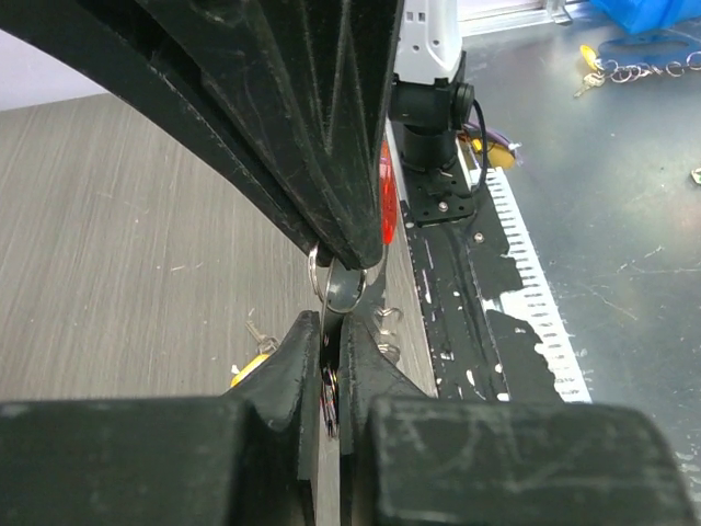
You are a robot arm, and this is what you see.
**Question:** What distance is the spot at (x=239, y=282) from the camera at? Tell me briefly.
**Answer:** Measured from the camera, the spot at (x=239, y=282) is 20.7 inches away.

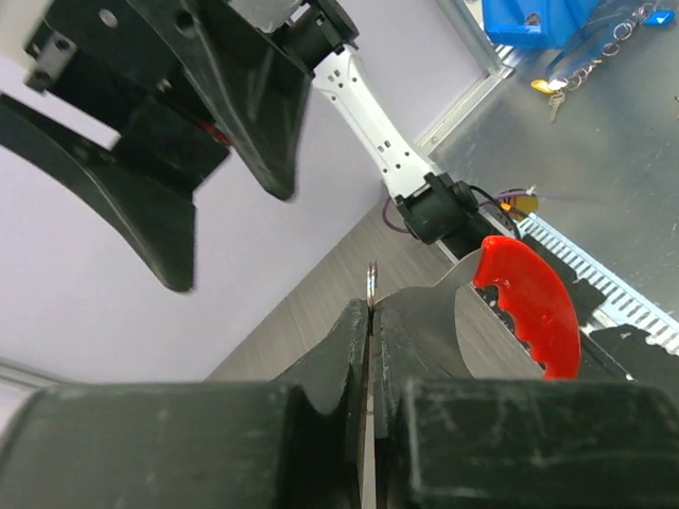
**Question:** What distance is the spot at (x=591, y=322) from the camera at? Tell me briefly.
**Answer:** Measured from the camera, the spot at (x=591, y=322) is 18.7 inches away.

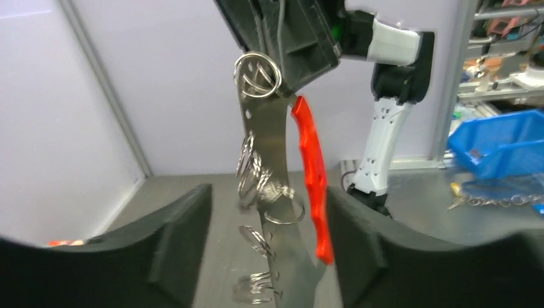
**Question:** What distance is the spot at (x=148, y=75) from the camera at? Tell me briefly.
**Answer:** Measured from the camera, the spot at (x=148, y=75) is 33.7 inches away.

